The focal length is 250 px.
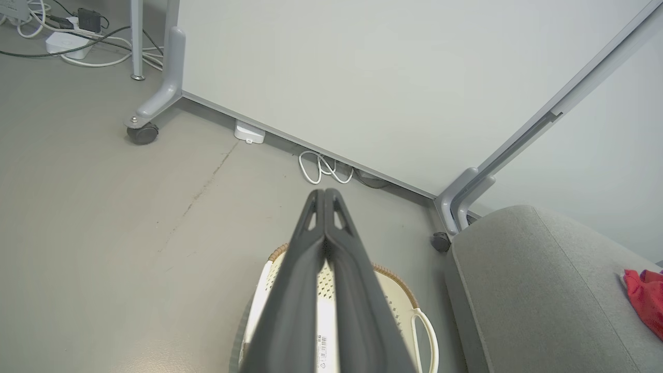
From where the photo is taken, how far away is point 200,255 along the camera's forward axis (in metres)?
0.508

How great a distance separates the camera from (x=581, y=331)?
37.2cm

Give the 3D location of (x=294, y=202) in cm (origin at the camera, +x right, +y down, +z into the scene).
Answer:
(-10.7, 6.8, 72.0)

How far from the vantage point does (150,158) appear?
613mm

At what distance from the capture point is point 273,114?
0.759 metres

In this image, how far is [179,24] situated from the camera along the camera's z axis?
0.611 meters

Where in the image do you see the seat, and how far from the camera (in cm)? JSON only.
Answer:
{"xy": [533, 290], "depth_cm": 45.8}

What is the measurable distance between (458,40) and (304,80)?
39.2 cm

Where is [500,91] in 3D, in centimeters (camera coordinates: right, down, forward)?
(44.9, -23.5, 66.9)

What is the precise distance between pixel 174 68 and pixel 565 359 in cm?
102.8

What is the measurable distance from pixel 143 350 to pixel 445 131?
0.847m

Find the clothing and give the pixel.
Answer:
[645, 298]

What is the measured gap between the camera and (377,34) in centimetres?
60.0

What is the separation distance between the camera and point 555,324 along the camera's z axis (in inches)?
15.88

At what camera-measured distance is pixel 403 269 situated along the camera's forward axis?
0.725 meters

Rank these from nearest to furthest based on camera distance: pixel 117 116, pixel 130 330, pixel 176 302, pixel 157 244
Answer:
pixel 130 330 < pixel 176 302 < pixel 157 244 < pixel 117 116

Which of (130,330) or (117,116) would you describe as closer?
(130,330)

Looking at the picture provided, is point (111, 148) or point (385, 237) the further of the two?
point (385, 237)

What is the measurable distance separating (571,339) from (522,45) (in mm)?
620

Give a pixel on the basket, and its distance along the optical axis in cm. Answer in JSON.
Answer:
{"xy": [398, 300], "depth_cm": 48.1}
